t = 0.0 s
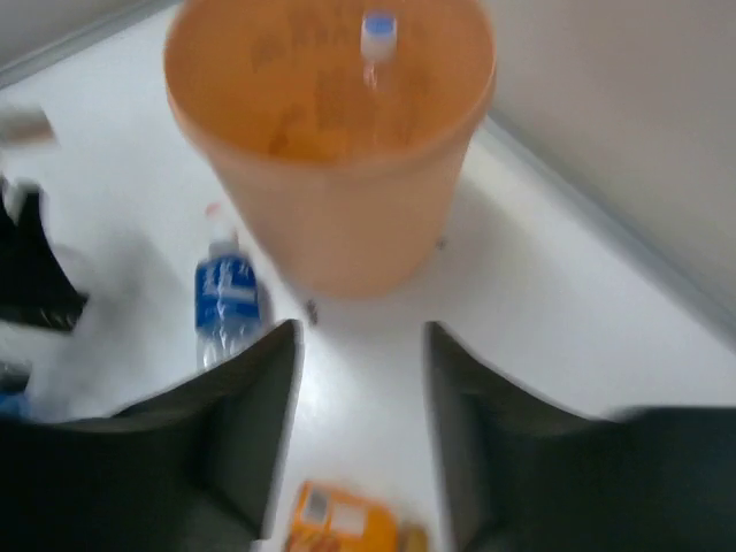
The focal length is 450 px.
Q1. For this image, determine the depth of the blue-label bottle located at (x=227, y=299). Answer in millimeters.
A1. 427 mm

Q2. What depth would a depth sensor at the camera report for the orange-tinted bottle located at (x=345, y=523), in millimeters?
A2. 353 mm

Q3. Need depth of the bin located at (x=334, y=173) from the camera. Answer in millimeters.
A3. 270 mm

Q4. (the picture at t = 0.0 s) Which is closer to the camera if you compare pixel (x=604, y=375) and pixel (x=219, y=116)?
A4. pixel (x=219, y=116)

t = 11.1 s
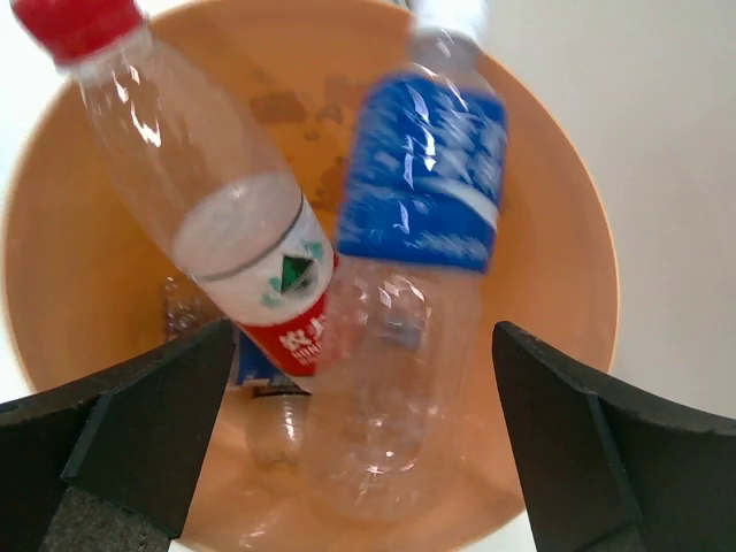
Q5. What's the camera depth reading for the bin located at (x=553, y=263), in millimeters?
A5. 221 mm

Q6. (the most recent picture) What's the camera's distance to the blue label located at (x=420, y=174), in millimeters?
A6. 156 mm

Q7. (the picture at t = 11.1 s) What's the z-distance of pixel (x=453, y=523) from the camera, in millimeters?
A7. 158 mm

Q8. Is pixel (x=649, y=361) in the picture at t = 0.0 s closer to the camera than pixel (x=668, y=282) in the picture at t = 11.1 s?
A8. no

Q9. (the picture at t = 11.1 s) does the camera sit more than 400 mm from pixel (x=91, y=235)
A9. no

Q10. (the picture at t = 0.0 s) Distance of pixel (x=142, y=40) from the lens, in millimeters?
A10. 669 mm

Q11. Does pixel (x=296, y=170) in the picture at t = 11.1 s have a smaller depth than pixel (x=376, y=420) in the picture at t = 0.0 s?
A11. yes

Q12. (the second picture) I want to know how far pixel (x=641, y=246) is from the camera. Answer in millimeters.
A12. 344 mm

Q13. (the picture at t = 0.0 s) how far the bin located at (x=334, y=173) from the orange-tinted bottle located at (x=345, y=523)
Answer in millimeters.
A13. 270 mm

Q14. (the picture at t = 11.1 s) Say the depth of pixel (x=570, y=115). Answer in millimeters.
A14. 378 mm

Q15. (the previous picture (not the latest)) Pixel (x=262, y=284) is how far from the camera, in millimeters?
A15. 499 mm

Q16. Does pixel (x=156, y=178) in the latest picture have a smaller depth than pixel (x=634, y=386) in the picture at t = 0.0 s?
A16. yes

